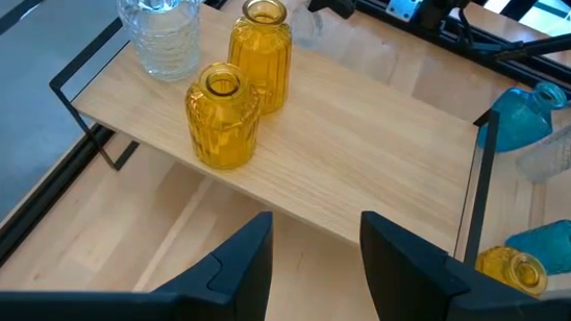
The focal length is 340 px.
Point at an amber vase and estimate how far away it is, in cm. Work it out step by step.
Position in the image: (258, 53)
Opposite edges: (230, 52), (290, 57)
Span in pixels = sqrt((290 - 230)^2 + (57 - 52)^2) = 60 px
Real span: about 5.4 cm
Depth = focal length * real span / span in pixels = 340 * 5.4 / 60 = 30.6 cm
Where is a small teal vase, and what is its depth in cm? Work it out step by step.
Position in the image: (525, 108)
Opposite edges: (525, 91), (534, 142)
Span in pixels = sqrt((534 - 525)^2 + (142 - 91)^2) = 52 px
Real span: about 7.7 cm
Depth = focal length * real span / span in pixels = 340 * 7.7 / 52 = 50.3 cm
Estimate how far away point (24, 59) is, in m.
1.467
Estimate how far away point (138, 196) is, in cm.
45.0
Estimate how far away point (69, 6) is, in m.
1.628
